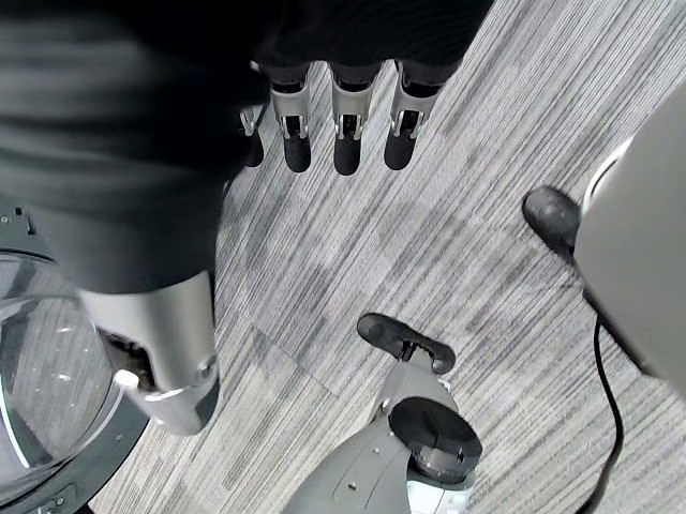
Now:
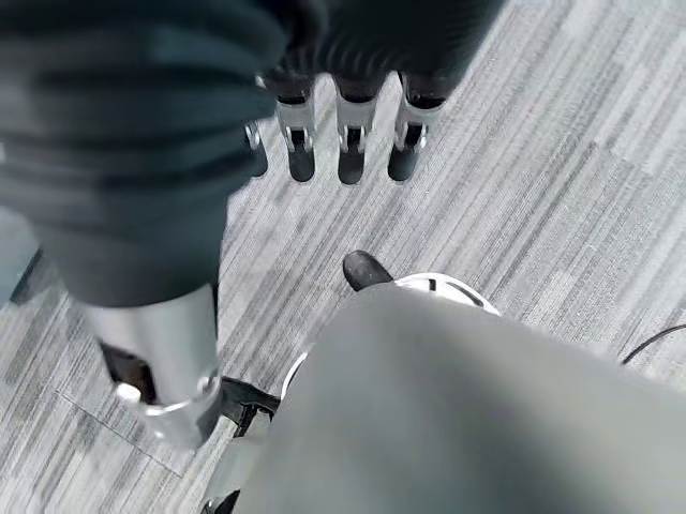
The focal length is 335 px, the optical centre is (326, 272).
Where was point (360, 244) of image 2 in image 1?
[549, 178]
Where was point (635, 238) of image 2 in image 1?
out of view
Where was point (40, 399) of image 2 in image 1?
[224, 318]
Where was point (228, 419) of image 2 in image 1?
[384, 352]
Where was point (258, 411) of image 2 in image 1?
[418, 348]
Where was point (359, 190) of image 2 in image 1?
[551, 113]
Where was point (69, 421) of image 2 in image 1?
[246, 337]
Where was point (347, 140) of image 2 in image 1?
moved
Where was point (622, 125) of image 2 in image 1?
out of view
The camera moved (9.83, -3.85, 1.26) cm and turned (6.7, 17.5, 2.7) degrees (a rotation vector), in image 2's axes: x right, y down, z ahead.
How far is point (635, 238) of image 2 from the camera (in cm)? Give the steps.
Same point in image 1: out of view, so can't triangulate
Depth by eye ≈ 54.8 cm
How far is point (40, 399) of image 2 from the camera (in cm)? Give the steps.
Same point in image 1: (224, 318)
Lens distortion: small
Corrected for the turn = (224, 318) rotated by (-6.7, -17.5, -2.7) degrees = (95, 378)
Shift in x = 95 - 40 = 55 px
Pixels from centre = 95 - 326 = -231 px
Depth = (focal length · move right - pixels from centre · move ahead) / shift = (335 · 9.83 - (-231) · 1.26) / 55 = (3293.05 - (-291.06)) / 55 = 3584.11 / 55 = 65.2 cm
